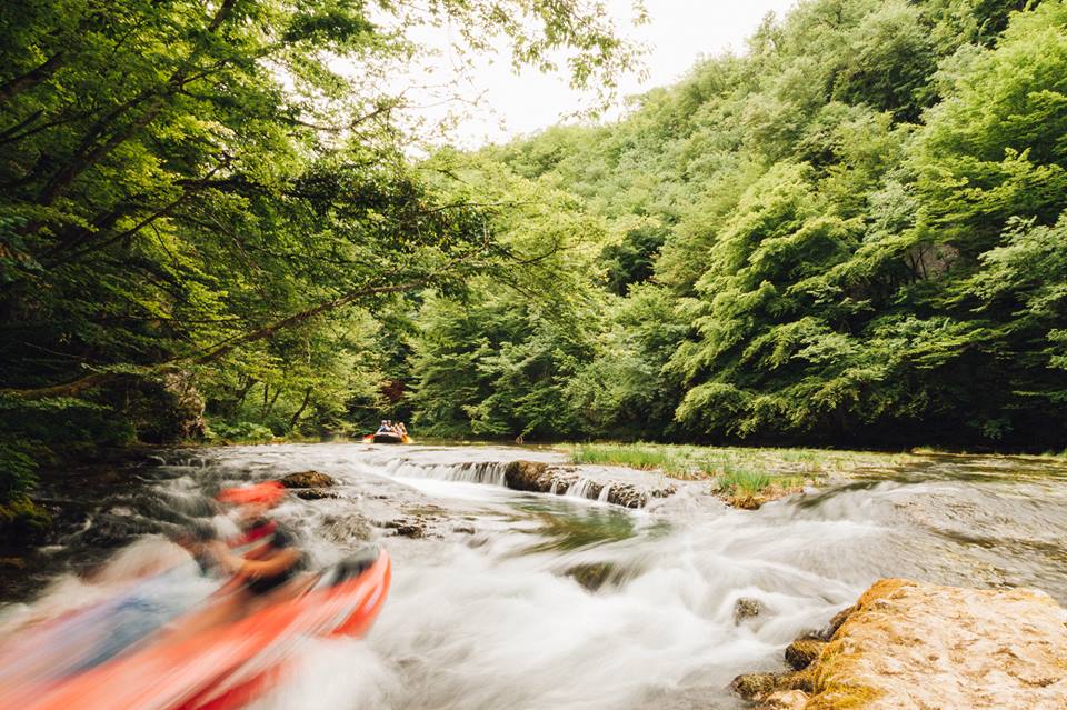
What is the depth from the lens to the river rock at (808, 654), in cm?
289.6
